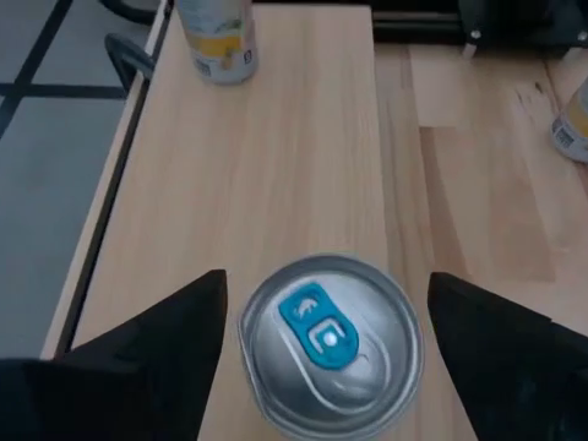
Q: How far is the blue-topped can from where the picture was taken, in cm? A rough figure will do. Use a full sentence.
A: Measured from the camera, the blue-topped can is 11 centimetres away.
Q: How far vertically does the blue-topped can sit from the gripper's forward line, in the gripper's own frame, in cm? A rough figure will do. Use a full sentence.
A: According to the wrist camera, the blue-topped can sits relative to the claw's center line at 1 centimetre down.
